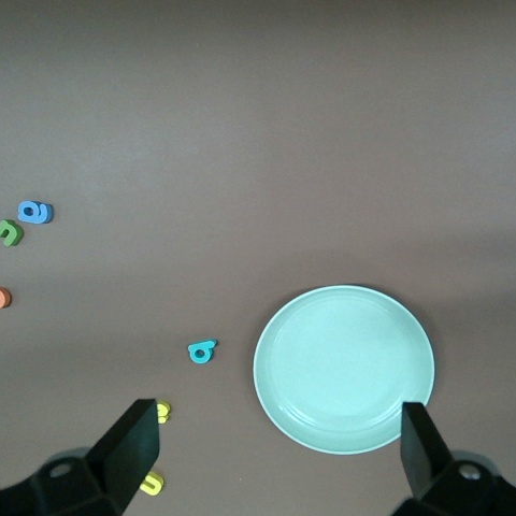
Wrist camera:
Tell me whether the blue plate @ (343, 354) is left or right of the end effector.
right
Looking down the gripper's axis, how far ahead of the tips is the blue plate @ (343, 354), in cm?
30.3
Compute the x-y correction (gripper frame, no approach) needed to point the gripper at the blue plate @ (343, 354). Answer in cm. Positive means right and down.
[5.0, 8.4]
